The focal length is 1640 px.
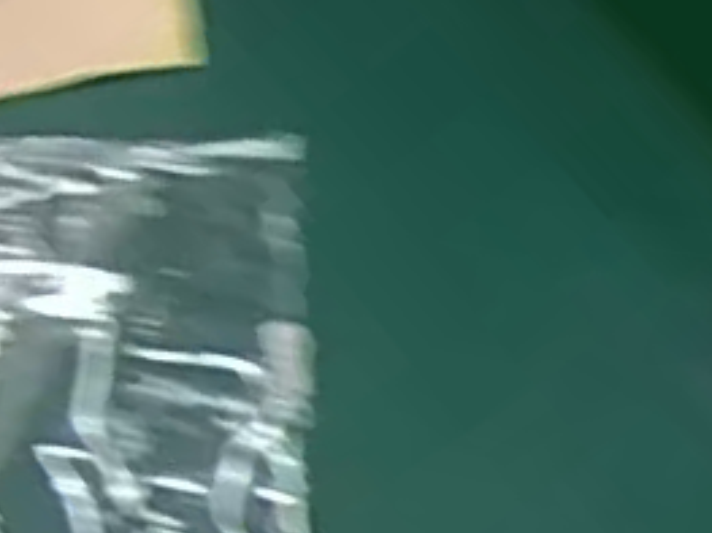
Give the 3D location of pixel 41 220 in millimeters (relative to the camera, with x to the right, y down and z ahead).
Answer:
(-116, -17, 602)

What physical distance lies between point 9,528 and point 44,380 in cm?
5.6

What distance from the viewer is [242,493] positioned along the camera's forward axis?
1.703ft

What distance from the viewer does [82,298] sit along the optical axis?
0.567m

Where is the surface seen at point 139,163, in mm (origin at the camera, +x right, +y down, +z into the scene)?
(-82, -39, 618)

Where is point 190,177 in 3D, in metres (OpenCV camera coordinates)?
(-0.062, -0.034, 0.616)

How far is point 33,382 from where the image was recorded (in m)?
0.547

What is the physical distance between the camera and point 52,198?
0.608m

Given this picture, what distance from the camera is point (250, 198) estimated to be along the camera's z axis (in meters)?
0.607

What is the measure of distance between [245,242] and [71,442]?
10.0 cm

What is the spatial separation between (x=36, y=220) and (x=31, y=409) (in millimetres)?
89

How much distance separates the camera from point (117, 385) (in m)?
0.546

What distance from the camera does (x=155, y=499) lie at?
1.696ft

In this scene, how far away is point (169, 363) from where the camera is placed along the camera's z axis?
1.811ft

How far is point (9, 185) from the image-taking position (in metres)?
0.611
